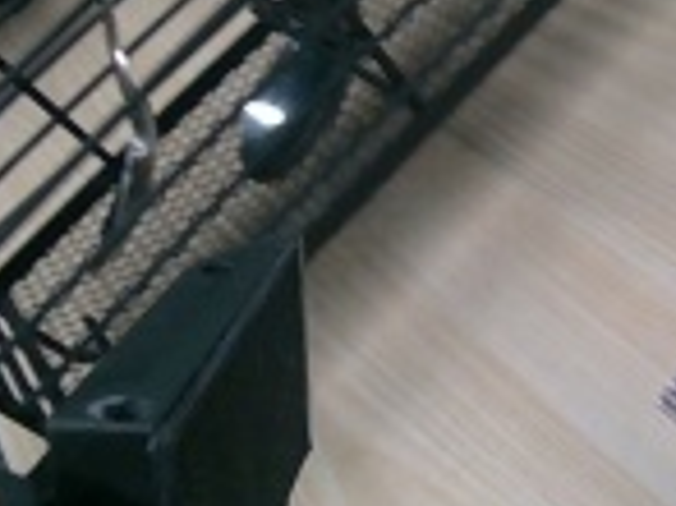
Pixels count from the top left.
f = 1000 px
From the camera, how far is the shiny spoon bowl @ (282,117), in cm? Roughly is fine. 23cm.
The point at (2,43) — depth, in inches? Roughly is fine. 17in.
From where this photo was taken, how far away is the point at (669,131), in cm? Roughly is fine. 21cm.
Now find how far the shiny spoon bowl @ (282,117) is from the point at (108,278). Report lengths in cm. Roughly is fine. 7cm.
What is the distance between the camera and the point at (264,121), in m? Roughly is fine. 0.23m.
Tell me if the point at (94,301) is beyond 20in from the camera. No.
